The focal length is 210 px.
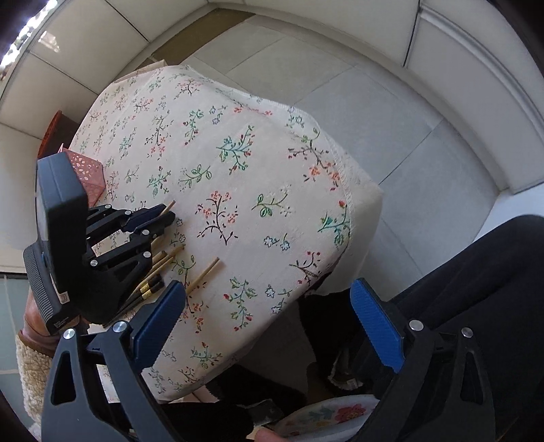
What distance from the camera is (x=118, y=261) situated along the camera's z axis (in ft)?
0.453

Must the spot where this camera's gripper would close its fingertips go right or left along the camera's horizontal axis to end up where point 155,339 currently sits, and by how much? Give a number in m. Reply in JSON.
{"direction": "left", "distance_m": 0.051}

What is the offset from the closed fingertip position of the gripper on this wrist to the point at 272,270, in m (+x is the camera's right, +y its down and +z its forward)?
(0.003, 0.004, 0.055)

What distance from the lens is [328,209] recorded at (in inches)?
6.97

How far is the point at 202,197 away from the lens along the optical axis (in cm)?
21.2

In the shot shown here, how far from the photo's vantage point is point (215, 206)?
8.14 inches

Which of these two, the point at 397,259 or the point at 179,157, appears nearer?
the point at 179,157

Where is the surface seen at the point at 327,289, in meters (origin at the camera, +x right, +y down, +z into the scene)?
(0.075, 0.082, 0.251)

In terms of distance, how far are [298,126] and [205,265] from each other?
17.9 cm

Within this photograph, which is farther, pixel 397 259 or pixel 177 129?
pixel 397 259

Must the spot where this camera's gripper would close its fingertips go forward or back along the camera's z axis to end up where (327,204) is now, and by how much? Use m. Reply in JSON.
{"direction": "forward", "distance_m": 0.048}

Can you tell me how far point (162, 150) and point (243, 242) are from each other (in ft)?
0.555

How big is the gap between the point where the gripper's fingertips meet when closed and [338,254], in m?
0.079

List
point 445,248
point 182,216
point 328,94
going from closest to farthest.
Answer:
point 182,216 < point 445,248 < point 328,94

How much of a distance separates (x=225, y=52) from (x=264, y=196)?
2.435 feet

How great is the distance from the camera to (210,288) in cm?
19.8

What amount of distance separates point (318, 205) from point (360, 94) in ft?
1.512

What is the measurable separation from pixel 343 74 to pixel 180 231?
58.3cm

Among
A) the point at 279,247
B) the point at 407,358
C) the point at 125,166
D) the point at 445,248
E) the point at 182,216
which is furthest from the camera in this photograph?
the point at 445,248

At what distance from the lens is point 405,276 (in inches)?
14.71

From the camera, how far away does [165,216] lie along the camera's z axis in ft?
0.659

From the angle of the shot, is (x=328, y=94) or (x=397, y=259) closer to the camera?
(x=397, y=259)

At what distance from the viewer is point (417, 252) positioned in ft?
1.220

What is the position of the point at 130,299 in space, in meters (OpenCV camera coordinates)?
(-0.182, 0.098, 0.221)

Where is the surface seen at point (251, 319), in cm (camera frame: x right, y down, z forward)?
(-1.6, 8.9, 18.4)

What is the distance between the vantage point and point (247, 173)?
0.659ft

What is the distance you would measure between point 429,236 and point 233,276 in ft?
1.406
